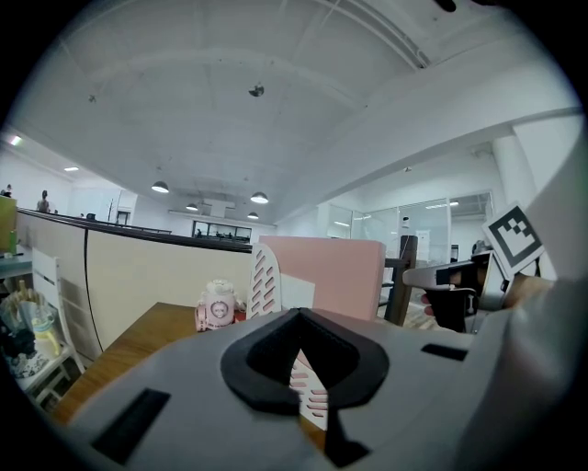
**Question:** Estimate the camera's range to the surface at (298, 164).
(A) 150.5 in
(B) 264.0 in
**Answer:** A

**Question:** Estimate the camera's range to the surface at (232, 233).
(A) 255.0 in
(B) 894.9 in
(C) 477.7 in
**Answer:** A

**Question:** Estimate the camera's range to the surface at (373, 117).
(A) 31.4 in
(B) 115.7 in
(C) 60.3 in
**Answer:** C

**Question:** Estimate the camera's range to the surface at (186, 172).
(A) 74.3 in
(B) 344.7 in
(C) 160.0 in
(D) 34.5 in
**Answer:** C

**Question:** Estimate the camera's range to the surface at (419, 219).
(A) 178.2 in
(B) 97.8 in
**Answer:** B

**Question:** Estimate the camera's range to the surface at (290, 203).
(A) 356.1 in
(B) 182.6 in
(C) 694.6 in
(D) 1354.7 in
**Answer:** B

